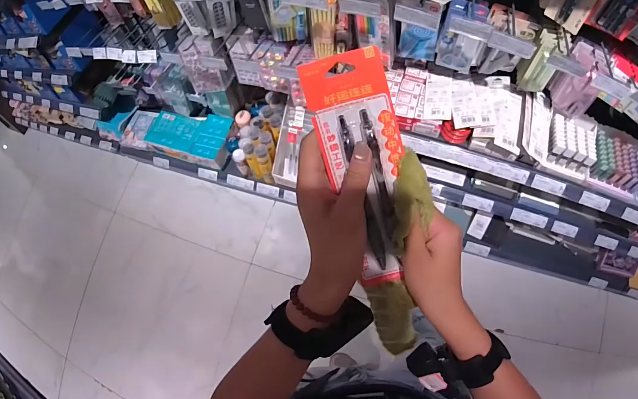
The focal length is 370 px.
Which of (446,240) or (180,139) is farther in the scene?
(180,139)

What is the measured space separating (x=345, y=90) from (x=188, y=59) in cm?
95.5

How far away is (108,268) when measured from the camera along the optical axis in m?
1.528

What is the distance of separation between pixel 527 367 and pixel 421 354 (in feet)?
4.108

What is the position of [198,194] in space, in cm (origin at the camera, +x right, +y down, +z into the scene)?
(-56.1, -2.7, 164.2)

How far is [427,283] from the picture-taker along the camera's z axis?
301mm

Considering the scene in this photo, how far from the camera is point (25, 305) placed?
139.8 cm

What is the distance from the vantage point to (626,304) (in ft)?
3.723

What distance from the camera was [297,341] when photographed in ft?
0.996

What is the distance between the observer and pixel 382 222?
0.317 m

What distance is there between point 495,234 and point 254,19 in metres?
1.092

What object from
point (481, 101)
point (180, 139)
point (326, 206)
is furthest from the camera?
point (180, 139)

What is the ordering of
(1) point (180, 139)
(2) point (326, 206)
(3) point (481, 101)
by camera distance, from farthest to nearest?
(1) point (180, 139), (3) point (481, 101), (2) point (326, 206)

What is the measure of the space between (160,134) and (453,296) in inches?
56.16

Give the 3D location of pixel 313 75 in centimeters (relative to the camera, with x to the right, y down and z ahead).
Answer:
(-0.6, -10.0, 28.5)

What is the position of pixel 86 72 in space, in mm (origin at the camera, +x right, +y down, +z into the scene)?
(-996, -538, 1264)

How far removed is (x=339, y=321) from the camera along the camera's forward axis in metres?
0.333

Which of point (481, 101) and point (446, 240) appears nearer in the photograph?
point (446, 240)

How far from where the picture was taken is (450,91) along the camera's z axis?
2.752 feet

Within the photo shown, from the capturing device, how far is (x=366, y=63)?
0.279 metres

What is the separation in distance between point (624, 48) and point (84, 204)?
2261mm

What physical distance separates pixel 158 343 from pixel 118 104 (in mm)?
1063
